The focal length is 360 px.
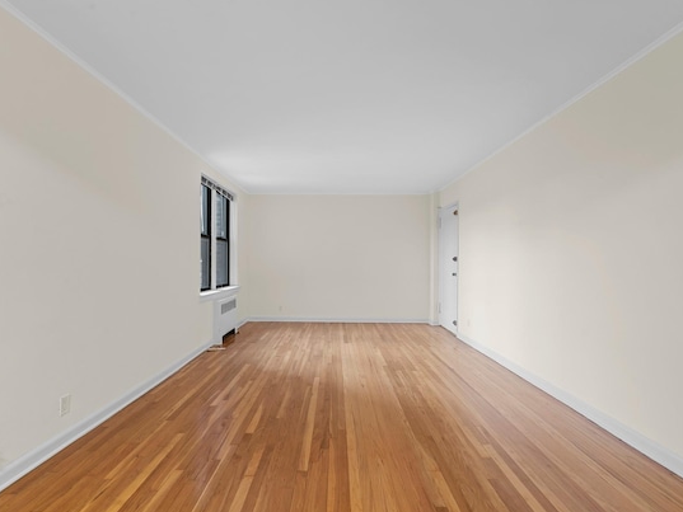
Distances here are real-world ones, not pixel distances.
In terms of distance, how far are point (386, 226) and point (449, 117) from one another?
12.5ft

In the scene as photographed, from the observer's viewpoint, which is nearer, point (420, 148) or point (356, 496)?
point (356, 496)

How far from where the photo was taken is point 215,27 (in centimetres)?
204

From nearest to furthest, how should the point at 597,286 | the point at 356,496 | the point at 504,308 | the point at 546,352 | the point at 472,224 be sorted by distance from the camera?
the point at 356,496 → the point at 597,286 → the point at 546,352 → the point at 504,308 → the point at 472,224

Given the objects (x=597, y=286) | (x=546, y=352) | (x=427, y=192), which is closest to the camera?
(x=597, y=286)

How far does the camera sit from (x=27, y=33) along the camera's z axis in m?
1.92

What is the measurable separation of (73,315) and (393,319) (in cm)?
564

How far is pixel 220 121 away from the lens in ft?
11.1

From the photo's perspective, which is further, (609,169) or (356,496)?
(609,169)

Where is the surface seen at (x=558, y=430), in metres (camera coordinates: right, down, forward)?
(1.53, 1.24, 2.64)

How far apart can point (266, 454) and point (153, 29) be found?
258 centimetres

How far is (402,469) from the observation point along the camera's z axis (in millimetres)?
2058

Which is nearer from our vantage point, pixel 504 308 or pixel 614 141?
pixel 614 141

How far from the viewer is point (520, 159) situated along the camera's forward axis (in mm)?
3927

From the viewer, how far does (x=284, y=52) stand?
230cm

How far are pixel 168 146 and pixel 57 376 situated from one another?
2383 millimetres

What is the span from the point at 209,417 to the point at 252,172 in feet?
12.1

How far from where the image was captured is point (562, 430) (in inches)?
104

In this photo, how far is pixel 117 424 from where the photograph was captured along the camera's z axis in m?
2.49

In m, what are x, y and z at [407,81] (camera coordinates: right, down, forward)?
(0.47, -1.26, 2.70)

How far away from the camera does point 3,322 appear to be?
1755mm

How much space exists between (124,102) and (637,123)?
3.69 m

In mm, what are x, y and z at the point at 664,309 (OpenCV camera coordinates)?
(1915, 321, 2274)
